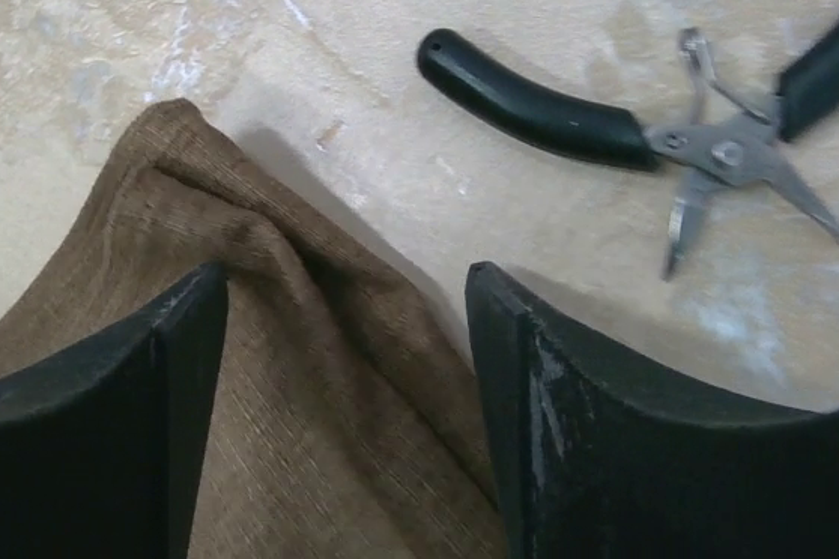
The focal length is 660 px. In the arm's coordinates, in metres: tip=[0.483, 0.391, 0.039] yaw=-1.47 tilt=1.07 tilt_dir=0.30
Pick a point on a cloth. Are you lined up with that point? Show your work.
Cloth: at (348, 475)
Where the gripper would land, going straight down: (352, 276)
Offset right in the picture ≈ -0.003 m
Offset up in the picture ≈ -0.046 m
Picture right, in the arm's axes = (cos(yaw), sin(yaw)) = (cos(-1.47), sin(-1.47)) = (0.101, -0.995)
Picture up, in the arm's axes = (-sin(yaw), cos(yaw)) = (0.995, 0.101)
Move = offset right × picture right + offset up × picture up = -0.003 × (0.101, -0.995) + (-0.046) × (0.995, 0.101) = (-0.046, -0.002) m
Target = tip + move = (0.483, 0.391) + (-0.046, -0.002) = (0.437, 0.389) m
Length of the move = √((-0.046)² + (-0.002)²) = 0.046 m
Lined up (within 0.02 m)? 0.046 ≥ 0.02, so no
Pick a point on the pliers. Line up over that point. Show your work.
Pliers: at (591, 131)
Where the gripper would land, going straight down: (352, 276)
Offset right in the picture ≈ 0.054 m
Offset up in the picture ≈ 0.031 m
Picture right, in the arm's axes = (cos(yaw), sin(yaw)) = (cos(-1.47), sin(-1.47)) = (0.101, -0.995)
Picture up, in the arm's axes = (-sin(yaw), cos(yaw)) = (0.995, 0.101)
Move = offset right × picture right + offset up × picture up = 0.054 × (0.101, -0.995) + 0.031 × (0.995, 0.101) = (0.036, -0.051) m
Target = tip + move = (0.483, 0.391) + (0.036, -0.051) = (0.519, 0.340) m
Length of the move = √(0.036² + (-0.051)²) = 0.062 m
Lined up before moving (within 0.02 m)? 0.062 ≥ 0.02, so no
